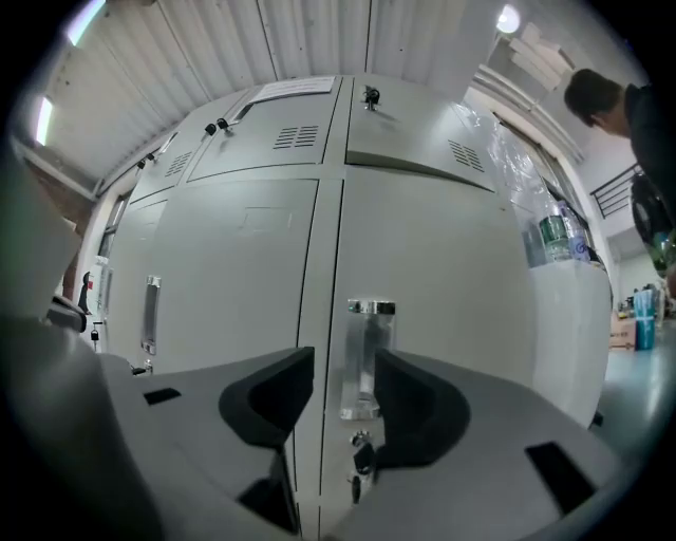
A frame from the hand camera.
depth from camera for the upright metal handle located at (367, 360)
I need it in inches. about 5.4 in
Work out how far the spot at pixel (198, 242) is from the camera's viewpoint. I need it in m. about 0.166 m
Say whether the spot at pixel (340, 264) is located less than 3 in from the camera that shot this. nope
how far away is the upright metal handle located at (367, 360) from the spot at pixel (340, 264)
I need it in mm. about 96 mm
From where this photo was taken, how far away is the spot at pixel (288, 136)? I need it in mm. about 213 mm
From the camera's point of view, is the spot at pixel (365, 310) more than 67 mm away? yep
